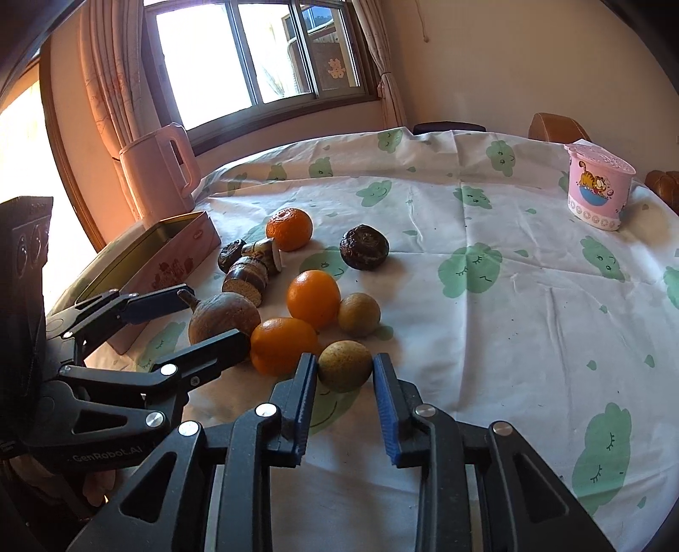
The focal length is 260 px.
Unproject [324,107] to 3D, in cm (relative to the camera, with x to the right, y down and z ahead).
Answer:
(-12.8, -128.8, 148.2)

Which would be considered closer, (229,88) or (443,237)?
(443,237)

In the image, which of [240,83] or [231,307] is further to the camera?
[240,83]

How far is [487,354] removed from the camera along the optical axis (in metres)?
0.127

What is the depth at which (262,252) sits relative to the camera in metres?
0.209

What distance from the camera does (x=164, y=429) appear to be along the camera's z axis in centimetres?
6.3

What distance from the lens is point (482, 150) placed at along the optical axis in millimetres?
296

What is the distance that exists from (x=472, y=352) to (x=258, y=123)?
61.39 inches

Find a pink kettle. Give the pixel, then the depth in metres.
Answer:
(158, 170), 0.396 metres

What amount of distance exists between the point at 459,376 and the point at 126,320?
204 mm

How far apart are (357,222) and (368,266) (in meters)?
0.089

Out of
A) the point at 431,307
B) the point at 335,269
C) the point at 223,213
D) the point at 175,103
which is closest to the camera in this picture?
the point at 431,307

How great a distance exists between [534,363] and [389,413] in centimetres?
10.1

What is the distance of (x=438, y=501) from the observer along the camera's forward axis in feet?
0.131

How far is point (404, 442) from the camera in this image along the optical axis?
0.066 m

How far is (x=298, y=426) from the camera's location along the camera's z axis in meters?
0.071

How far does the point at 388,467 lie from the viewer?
96 millimetres

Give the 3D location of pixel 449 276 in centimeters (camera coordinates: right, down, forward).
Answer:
(7.7, -1.2, 17.8)

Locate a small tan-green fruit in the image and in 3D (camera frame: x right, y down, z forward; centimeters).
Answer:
(344, 365), at (0.1, 3.2, 11.3)
